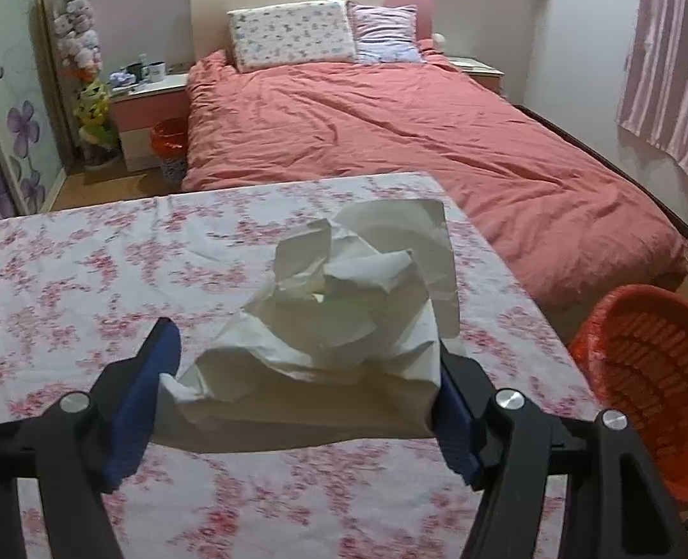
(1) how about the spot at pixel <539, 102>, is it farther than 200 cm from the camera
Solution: Yep.
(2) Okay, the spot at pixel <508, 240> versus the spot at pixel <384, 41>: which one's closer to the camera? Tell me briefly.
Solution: The spot at pixel <508, 240> is closest.
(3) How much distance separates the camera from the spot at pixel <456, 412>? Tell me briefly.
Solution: Roughly 8.0 cm.
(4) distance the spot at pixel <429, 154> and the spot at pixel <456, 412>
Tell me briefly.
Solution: About 114.7 cm apart.
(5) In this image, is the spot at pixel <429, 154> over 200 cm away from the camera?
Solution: Nope.
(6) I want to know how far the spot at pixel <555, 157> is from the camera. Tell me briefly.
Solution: Approximately 118.3 cm.
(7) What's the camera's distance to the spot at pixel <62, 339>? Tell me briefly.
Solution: Somewhere near 26.5 cm.
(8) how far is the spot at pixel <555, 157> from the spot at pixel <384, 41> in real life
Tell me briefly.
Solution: roughly 125.4 cm
